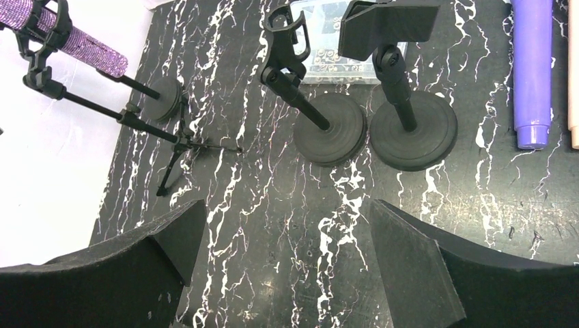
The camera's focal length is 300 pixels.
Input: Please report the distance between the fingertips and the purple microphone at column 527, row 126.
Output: 316 mm
